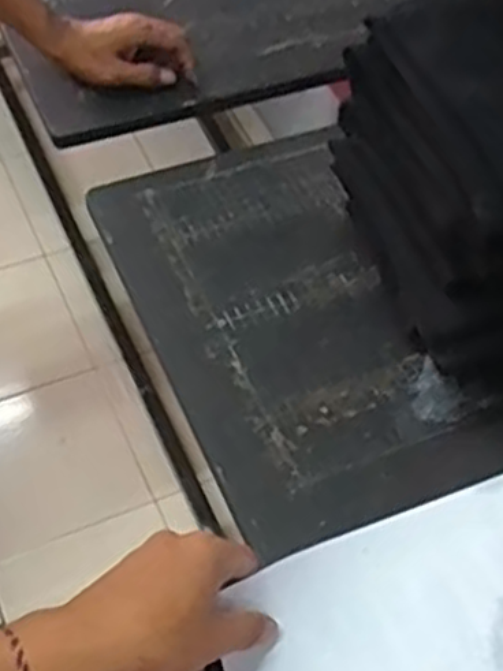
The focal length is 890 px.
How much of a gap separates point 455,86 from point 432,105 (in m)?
0.02

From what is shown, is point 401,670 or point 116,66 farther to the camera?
point 116,66

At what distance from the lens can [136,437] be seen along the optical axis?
153.7 centimetres

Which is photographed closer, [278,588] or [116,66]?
[278,588]

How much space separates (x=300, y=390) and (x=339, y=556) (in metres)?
0.19

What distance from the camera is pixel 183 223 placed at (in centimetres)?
78.5

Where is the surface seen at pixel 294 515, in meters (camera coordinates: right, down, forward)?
(0.031, 0.131, 0.644)

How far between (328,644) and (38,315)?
4.197ft

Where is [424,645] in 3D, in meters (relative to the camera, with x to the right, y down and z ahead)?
(0.099, 0.179, 0.509)

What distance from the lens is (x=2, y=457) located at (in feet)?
5.13

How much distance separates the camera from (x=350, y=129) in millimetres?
688

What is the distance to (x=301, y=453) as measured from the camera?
0.67 m

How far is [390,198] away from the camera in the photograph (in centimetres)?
66.5

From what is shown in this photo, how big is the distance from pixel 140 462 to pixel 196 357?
0.86 metres

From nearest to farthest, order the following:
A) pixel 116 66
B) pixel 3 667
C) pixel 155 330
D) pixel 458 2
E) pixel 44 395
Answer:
1. pixel 3 667
2. pixel 458 2
3. pixel 155 330
4. pixel 116 66
5. pixel 44 395

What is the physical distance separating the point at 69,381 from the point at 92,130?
80.4 centimetres

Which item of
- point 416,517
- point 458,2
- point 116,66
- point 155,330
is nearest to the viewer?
point 416,517

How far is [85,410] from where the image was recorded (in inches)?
62.04

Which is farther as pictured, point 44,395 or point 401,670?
point 44,395

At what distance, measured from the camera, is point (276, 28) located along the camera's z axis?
92.6 centimetres

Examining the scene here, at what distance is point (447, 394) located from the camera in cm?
70.4

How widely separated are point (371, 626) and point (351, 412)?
0.686 ft

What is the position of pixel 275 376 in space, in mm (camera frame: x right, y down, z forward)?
(19, 33, 705)
